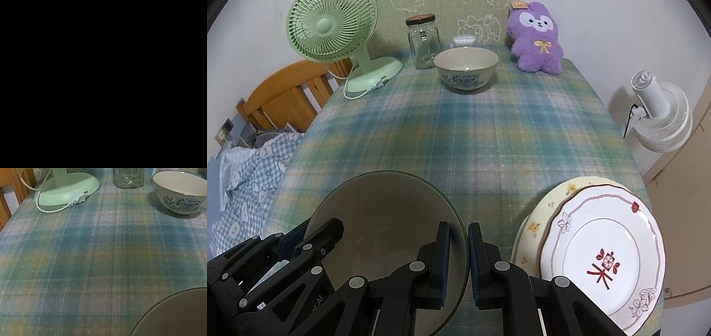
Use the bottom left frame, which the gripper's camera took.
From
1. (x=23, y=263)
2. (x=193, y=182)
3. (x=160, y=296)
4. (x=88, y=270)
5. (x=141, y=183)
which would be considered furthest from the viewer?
(x=141, y=183)

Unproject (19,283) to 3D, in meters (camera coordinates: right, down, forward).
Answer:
(-0.133, 0.042, 0.284)

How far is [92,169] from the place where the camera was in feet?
1.89

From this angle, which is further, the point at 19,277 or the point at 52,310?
the point at 19,277

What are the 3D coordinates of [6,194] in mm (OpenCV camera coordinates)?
(-356, -228, 641)

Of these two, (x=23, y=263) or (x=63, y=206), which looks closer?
(x=23, y=263)

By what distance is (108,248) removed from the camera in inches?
12.47

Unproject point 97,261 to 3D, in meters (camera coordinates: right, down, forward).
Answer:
(-0.009, 0.014, 0.298)

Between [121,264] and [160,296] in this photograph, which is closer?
[160,296]

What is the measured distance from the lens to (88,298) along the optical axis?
250mm

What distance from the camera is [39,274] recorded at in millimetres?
292

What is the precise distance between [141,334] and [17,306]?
20.8 cm

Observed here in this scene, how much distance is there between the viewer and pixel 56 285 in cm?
27.2

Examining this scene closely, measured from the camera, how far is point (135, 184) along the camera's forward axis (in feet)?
1.54

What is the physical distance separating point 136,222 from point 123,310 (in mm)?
188

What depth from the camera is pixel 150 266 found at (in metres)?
0.28

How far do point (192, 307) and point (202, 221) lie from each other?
290mm

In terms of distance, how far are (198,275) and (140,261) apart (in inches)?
3.50

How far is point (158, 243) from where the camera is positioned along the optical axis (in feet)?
1.04

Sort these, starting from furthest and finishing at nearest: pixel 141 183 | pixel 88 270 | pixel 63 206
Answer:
pixel 141 183, pixel 63 206, pixel 88 270

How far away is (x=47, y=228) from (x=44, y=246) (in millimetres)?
55

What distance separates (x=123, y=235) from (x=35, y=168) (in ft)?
1.45

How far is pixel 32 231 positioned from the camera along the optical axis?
1.252ft
